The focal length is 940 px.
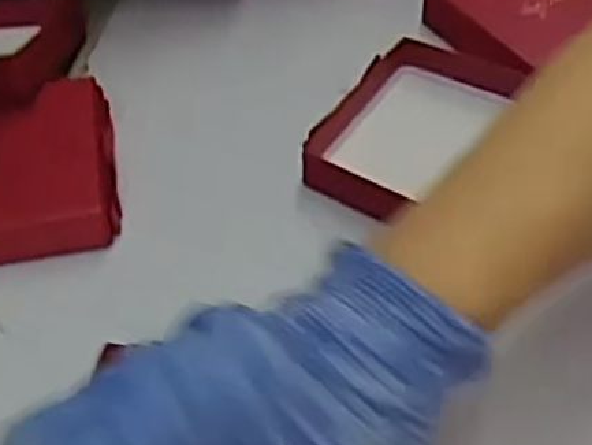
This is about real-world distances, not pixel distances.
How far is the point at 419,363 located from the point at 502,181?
0.07 meters

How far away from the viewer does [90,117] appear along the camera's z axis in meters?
0.42

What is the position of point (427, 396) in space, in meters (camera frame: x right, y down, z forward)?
(0.032, 0.042, 0.230)

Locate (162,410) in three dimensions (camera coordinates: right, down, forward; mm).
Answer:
(-32, 44, 220)

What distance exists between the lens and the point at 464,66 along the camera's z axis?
0.45 meters

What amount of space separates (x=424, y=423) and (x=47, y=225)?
0.685ft

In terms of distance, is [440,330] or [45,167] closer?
[440,330]

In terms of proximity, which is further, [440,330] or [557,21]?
[557,21]

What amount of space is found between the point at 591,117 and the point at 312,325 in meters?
0.11

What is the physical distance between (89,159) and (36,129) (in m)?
0.03

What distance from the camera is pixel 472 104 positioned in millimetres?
450

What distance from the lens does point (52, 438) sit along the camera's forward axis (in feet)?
0.73

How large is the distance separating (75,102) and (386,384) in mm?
251

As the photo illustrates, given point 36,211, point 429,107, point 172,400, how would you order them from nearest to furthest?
point 172,400 < point 36,211 < point 429,107

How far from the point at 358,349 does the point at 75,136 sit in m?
0.23

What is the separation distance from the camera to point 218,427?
0.22 m

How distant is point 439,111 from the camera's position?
1.458 ft

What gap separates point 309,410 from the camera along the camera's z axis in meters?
0.22

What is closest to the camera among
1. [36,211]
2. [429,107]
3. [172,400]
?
[172,400]

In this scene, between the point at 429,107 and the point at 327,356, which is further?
the point at 429,107

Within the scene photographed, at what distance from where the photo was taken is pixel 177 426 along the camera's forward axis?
21.6 cm

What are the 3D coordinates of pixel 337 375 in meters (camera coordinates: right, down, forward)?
(0.010, 0.037, 0.225)

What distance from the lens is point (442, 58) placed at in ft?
1.47
